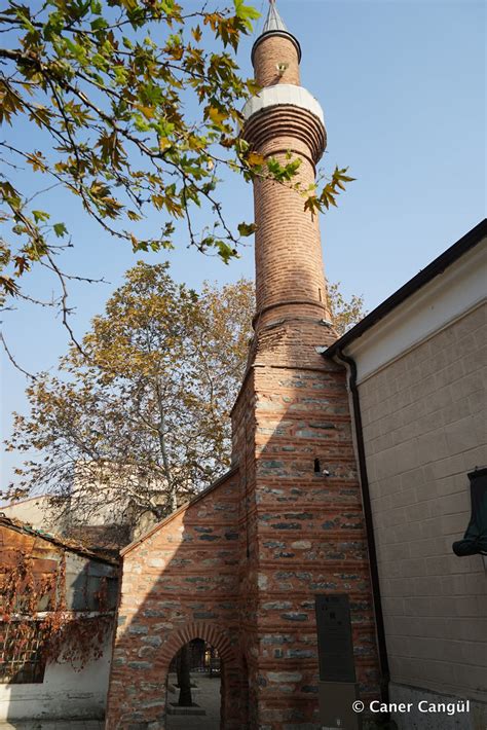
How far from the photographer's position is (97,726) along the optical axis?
7.77 metres

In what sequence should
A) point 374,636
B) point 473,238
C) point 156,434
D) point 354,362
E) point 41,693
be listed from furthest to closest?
point 156,434 > point 41,693 > point 354,362 > point 374,636 > point 473,238

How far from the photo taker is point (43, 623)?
838cm

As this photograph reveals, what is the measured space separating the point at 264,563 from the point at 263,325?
366 centimetres

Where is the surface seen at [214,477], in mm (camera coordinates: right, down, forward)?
(-730, 2803, 12594)

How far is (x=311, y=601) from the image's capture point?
19.2ft

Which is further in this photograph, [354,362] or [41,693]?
[41,693]

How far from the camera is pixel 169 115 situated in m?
3.49

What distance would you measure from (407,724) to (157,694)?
2882 millimetres

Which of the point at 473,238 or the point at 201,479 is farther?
the point at 201,479

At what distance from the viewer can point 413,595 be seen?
210 inches

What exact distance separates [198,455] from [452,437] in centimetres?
838

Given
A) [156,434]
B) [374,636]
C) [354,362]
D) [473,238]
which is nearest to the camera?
[473,238]

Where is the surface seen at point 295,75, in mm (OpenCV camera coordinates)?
(1035, -5772, 10086)

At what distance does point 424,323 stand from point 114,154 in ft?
12.4

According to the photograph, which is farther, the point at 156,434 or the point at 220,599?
the point at 156,434

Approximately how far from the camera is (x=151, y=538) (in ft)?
22.4

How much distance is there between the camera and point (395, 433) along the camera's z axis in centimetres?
592

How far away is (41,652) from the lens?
8.36m

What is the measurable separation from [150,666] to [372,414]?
163 inches

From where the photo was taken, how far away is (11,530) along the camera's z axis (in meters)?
8.80

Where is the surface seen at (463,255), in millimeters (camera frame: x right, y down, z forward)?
(2168, -1077, 4973)

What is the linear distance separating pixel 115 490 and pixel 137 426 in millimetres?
1621
